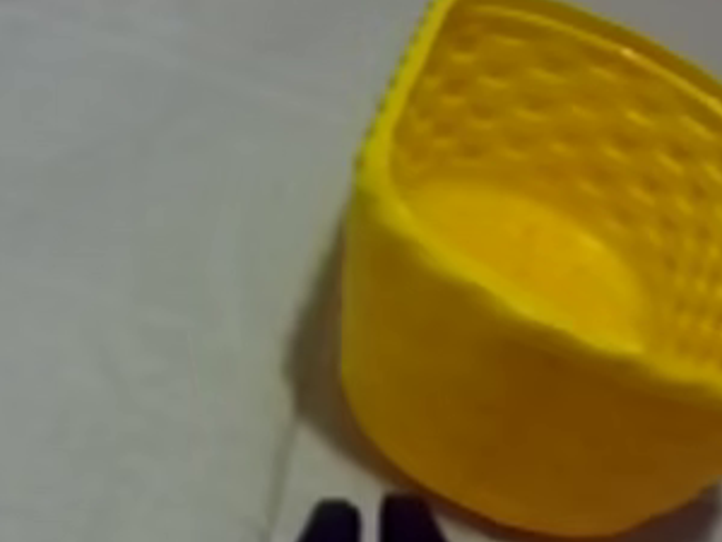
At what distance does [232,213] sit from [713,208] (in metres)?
0.214

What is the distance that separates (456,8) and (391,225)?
158mm

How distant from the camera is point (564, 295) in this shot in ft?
1.374

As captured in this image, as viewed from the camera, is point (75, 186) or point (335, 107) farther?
point (335, 107)

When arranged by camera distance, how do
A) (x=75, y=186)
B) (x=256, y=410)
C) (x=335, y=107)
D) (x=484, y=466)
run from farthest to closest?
(x=335, y=107)
(x=75, y=186)
(x=256, y=410)
(x=484, y=466)

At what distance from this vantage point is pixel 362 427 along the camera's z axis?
0.338 m

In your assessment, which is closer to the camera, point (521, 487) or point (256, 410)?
point (521, 487)

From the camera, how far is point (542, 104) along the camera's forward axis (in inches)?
16.88

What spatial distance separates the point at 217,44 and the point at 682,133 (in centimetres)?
24.9

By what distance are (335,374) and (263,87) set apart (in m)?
0.190

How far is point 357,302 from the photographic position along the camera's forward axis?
29.0 cm

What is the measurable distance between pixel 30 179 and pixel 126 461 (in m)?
0.149

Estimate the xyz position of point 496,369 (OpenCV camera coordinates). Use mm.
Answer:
(38, 27, 256)

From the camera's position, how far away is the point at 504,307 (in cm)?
24.2

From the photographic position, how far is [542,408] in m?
0.260

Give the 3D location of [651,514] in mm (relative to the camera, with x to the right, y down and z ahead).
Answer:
(101, 85, 308)

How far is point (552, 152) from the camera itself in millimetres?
441

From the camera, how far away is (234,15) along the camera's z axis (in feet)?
1.725

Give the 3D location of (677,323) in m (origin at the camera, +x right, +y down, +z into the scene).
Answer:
(0.141, 0.023, 0.402)

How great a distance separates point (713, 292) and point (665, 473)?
0.451 feet

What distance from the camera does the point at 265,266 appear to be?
38.6 centimetres

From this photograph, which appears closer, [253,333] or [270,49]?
[253,333]

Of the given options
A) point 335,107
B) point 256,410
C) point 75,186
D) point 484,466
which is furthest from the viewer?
point 335,107
